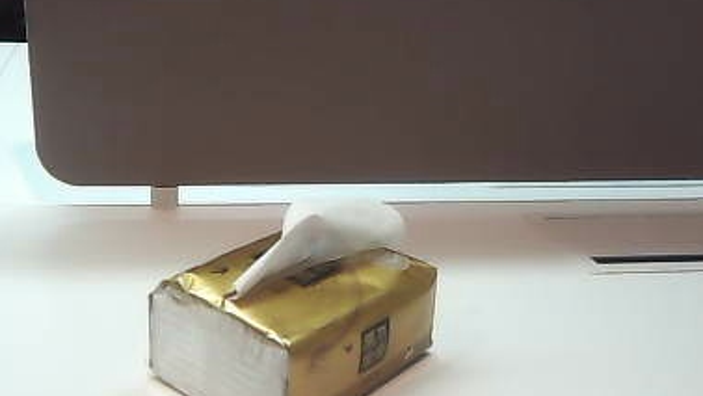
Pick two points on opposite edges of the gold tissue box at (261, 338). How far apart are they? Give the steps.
Actual size ≈ 15.0 cm
Endpoints: (151, 323), (415, 360)
Size in pixels = √((415 - 151)² + (360 - 323)²) = 267 px
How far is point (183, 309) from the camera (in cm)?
43.4
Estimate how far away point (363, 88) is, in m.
0.681
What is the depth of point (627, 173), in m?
0.749
